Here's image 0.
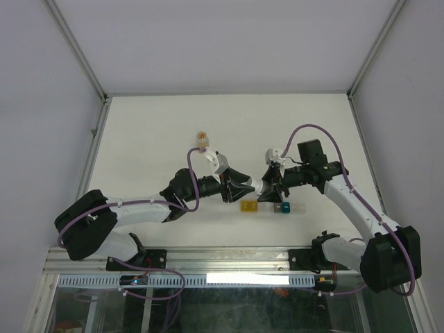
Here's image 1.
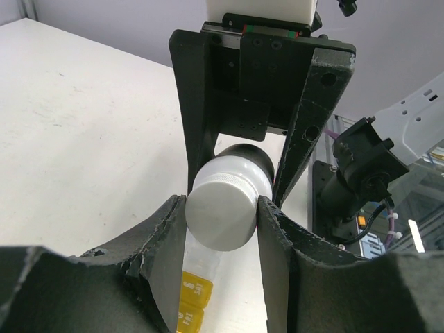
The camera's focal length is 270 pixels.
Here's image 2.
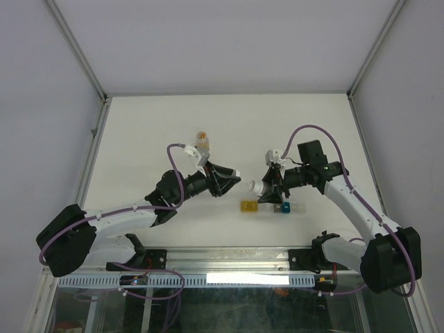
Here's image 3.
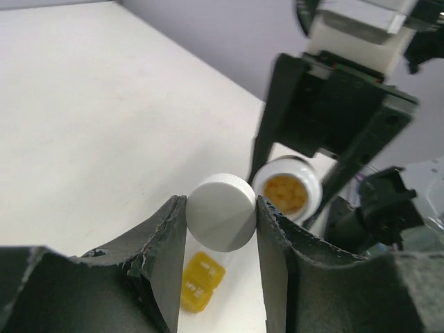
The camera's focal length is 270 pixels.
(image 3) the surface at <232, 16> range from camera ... 25.1 inches.
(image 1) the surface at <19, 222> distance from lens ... 12.1 inches.
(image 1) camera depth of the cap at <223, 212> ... 5.4 inches.
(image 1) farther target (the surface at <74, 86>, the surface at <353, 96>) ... The surface at <353, 96>.
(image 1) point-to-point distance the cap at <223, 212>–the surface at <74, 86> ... 18.9 inches.
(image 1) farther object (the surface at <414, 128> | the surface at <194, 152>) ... The surface at <414, 128>.
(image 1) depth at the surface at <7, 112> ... 16.3 inches.
